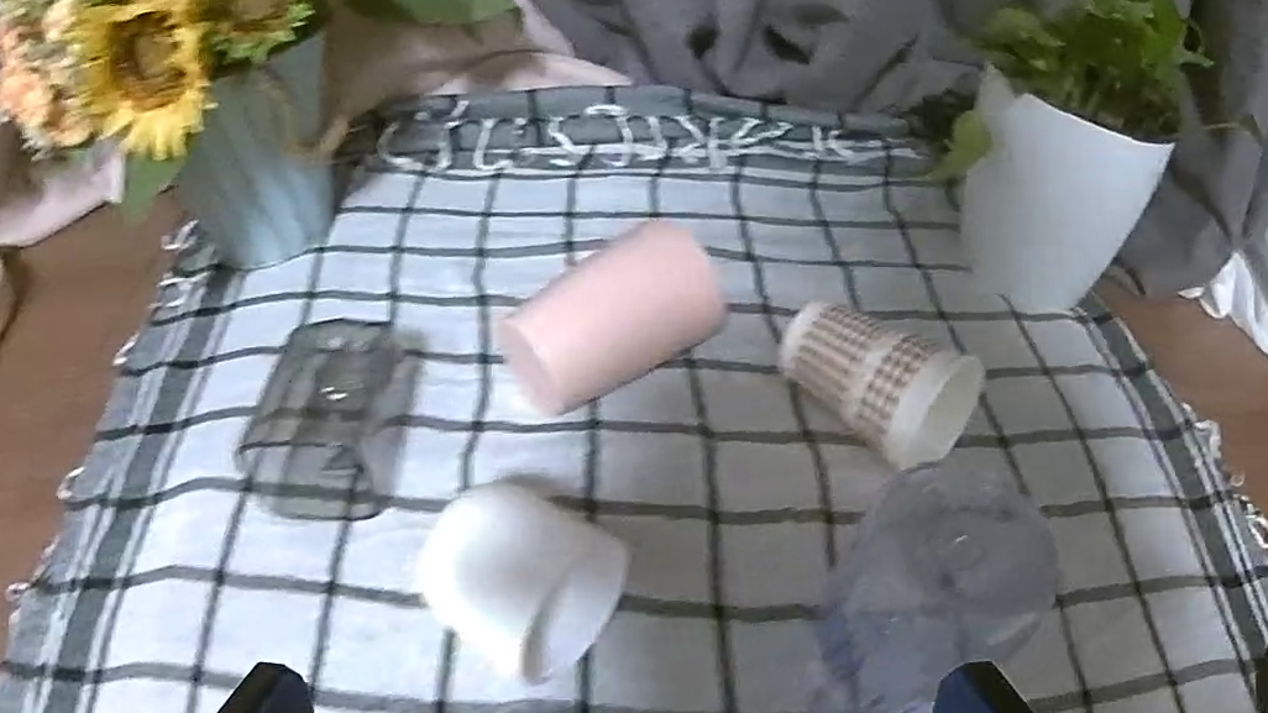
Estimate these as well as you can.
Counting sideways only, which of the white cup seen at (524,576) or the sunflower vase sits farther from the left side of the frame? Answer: the white cup
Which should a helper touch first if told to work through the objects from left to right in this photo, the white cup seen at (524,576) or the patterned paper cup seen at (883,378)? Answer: the white cup
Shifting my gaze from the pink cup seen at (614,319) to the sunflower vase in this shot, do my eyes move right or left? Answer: left
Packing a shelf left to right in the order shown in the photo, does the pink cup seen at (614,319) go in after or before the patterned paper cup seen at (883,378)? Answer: before
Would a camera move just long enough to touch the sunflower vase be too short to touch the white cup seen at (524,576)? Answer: no
